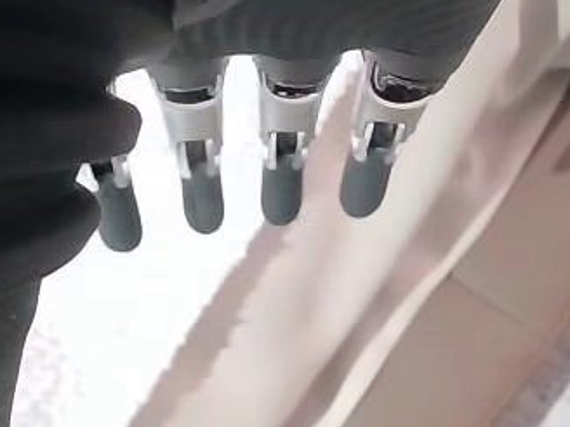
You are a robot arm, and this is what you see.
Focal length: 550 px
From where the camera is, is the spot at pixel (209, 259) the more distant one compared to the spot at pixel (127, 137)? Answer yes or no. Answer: yes
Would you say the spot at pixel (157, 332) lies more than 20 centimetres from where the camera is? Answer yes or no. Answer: yes
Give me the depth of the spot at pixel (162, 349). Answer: about 24.8 centimetres
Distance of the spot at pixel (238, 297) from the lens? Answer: about 26.8 centimetres
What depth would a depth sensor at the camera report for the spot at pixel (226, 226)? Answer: about 26.2 centimetres
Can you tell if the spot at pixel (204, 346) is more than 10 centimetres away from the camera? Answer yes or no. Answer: yes
